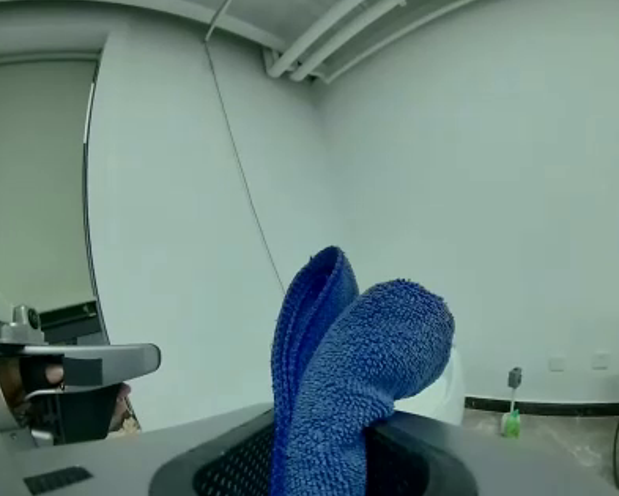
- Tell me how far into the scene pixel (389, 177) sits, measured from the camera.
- About 1.54 m.
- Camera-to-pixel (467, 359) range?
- About 1.22 m.
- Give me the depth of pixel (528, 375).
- About 0.95 m.
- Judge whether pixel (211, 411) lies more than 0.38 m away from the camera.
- Yes.
